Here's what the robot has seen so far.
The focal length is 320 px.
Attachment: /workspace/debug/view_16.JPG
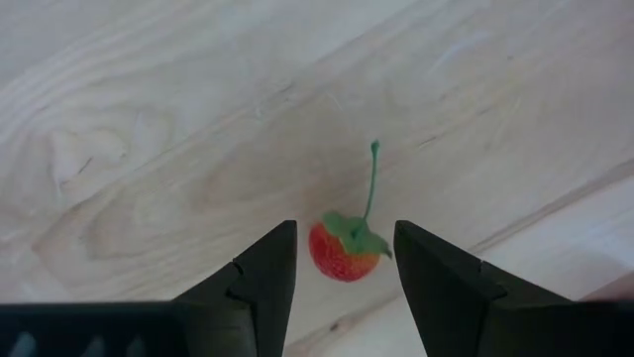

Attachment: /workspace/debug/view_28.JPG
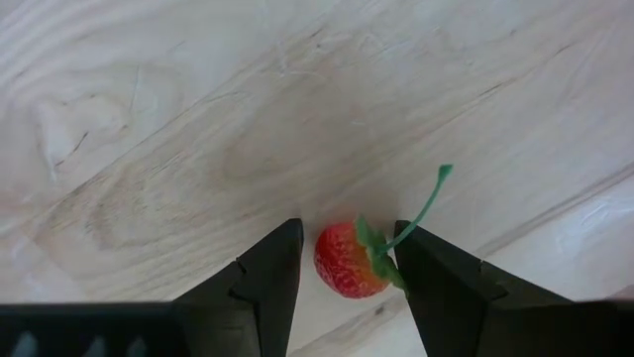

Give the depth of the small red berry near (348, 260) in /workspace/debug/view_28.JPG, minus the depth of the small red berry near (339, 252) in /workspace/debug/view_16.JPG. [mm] -25
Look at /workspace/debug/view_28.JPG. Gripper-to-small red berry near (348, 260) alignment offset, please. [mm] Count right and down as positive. -1, 2
